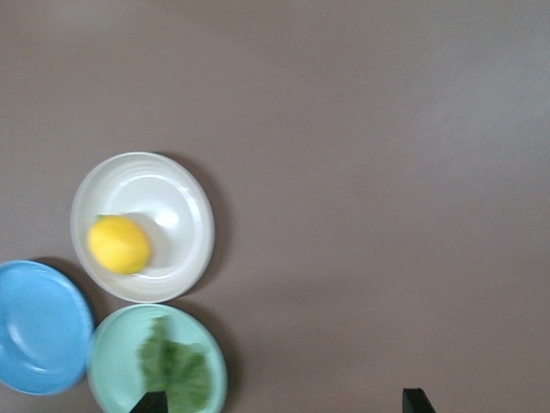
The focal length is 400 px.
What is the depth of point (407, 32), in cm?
45.9
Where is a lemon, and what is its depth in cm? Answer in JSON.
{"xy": [117, 242], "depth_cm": 48.4}
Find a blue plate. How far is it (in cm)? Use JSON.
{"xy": [37, 321], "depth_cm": 57.5}
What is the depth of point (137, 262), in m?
0.503
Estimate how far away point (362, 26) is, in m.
0.466
